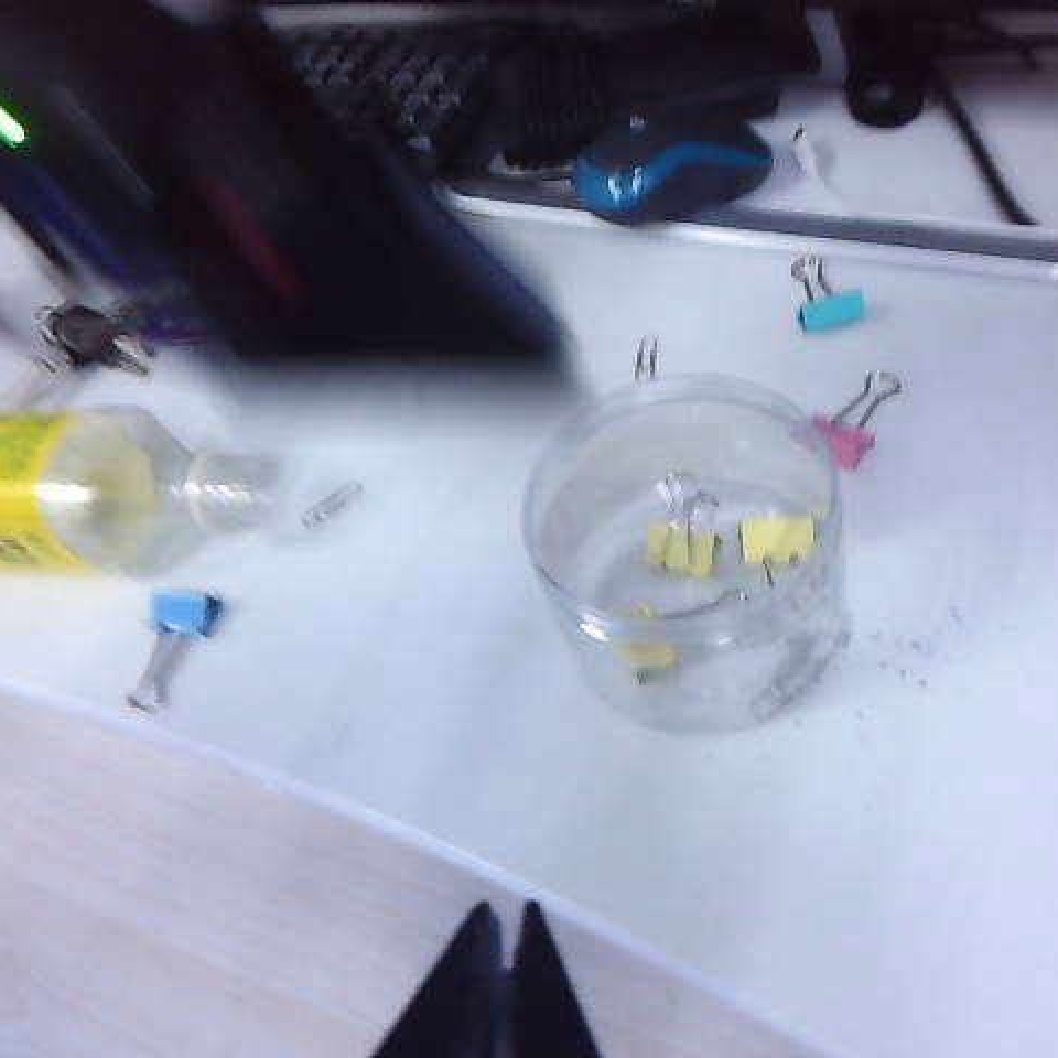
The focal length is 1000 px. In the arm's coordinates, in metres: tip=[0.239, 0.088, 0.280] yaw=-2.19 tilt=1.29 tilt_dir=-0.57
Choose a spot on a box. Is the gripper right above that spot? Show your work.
Box: at (772, 441)
Where the gripper would land: below the image
Error right in the image ≈ 0.035 m
Error up in the image ≈ 0.213 m
Image right, in the arm's axes = (cos(yaw), sin(yaw)) = (cos(-2.19), sin(-2.19)) = (-0.580, -0.814)
Image up, in the arm's axes = (-sin(yaw), cos(yaw)) = (0.814, -0.580)
Move = error right × image right + error up × image up = 0.035 × (-0.580, -0.814) + 0.213 × (0.814, -0.580) = (0.153, -0.152) m
New position = tip + move = (0.239, 0.088) + (0.153, -0.152) = (0.392, -0.064) m
Length of the move = √(0.153² + (-0.152)²) = 0.216 m
Lined up (within 0.02 m)? 0.216 ≥ 0.02, so no
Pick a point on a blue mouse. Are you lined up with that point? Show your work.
Blue mouse: at (673, 166)
Where the gripper would land: below the image
Error right in the image ≈ 0.007 m
Error up in the image ≈ 0.388 m
Image right, in the arm's axes = (cos(yaw), sin(yaw)) = (cos(-2.19), sin(-2.19)) = (-0.580, -0.814)
Image up, in the arm's axes = (-sin(yaw), cos(yaw)) = (0.814, -0.580)
Move = error right × image right + error up × image up = 0.007 × (-0.580, -0.814) + 0.388 × (0.814, -0.580) = (0.312, -0.231) m
New position = tip + move = (0.239, 0.088) + (0.312, -0.231) = (0.551, -0.143) m
Length of the move = √(0.312² + (-0.231)²) = 0.388 m
Lined up (within 0.02 m)? 0.388 ≥ 0.02, so no
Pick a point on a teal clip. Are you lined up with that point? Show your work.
Teal clip: at (827, 305)
Where the gripper would land: below the image
Error right in the image ≈ 0.066 m
Error up in the image ≈ 0.311 m
Image right, in the arm's axes = (cos(yaw), sin(yaw)) = (cos(-2.19), sin(-2.19)) = (-0.580, -0.814)
Image up, in the arm's axes = (-sin(yaw), cos(yaw)) = (0.814, -0.580)
Move = error right × image right + error up × image up = 0.066 × (-0.580, -0.814) + 0.311 × (0.814, -0.580) = (0.215, -0.234) m
New position = tip + move = (0.239, 0.088) + (0.215, -0.234) = (0.454, -0.146) m
Length of the move = √(0.215² + (-0.234)²) = 0.318 m
Lined up (within 0.02 m)? 0.318 ≥ 0.02, so no
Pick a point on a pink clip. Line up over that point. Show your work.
Pink clip: at (849, 430)
Where the gripper would land: below the image
Error right in the image ≈ 0.065 m
Error up in the image ≈ 0.249 m
Image right, in the arm's axes = (cos(yaw), sin(yaw)) = (cos(-2.19), sin(-2.19)) = (-0.580, -0.814)
Image up, in the arm's axes = (-sin(yaw), cos(yaw)) = (0.814, -0.580)
Move = error right × image right + error up × image up = 0.065 × (-0.580, -0.814) + 0.249 × (0.814, -0.580) = (0.165, -0.197) m
New position = tip + move = (0.239, 0.088) + (0.165, -0.197) = (0.404, -0.109) m
Length of the move = √(0.165² + (-0.197)²) = 0.257 m
Lined up to begin with (within 0.02 m)? 0.257 ≥ 0.02, so no
